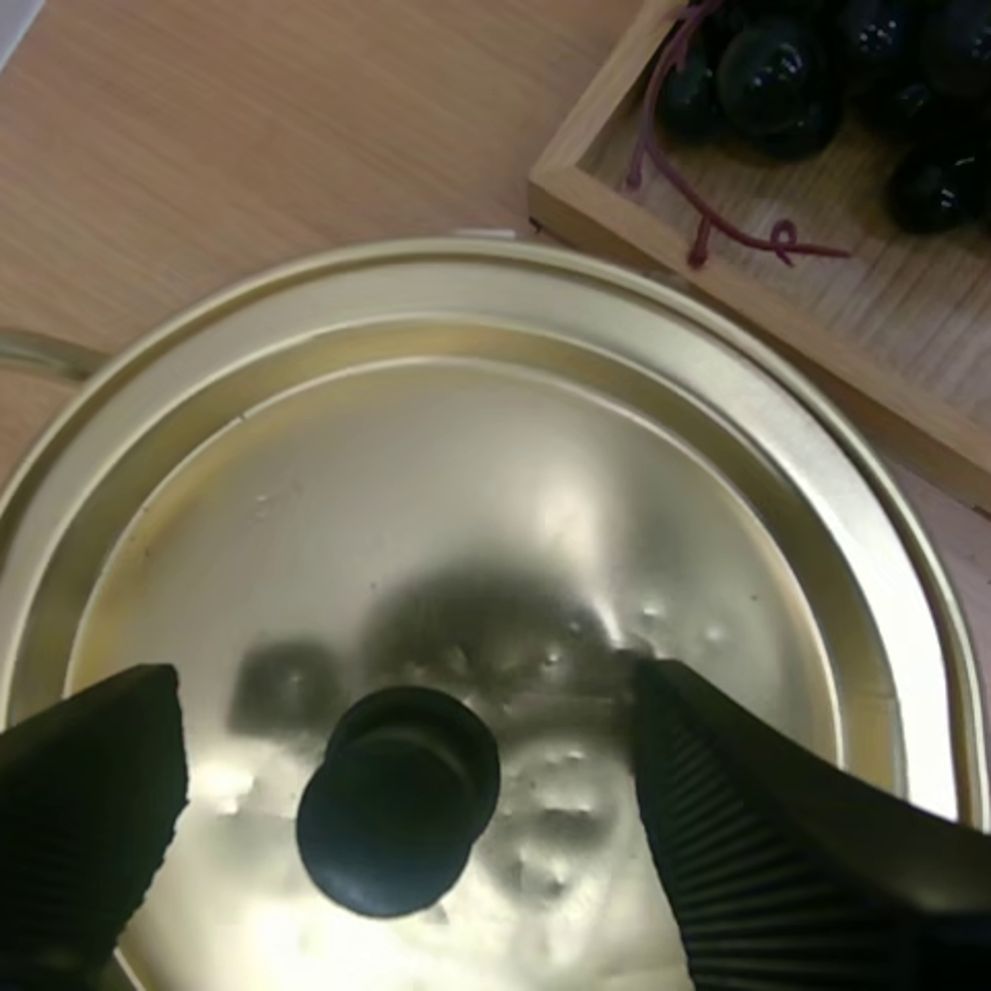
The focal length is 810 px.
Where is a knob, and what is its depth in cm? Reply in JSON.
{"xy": [397, 802], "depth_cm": 10.3}
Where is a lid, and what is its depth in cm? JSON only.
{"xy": [438, 498], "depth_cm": 13.4}
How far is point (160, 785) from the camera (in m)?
0.108
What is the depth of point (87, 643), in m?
0.141
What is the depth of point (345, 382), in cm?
13.9
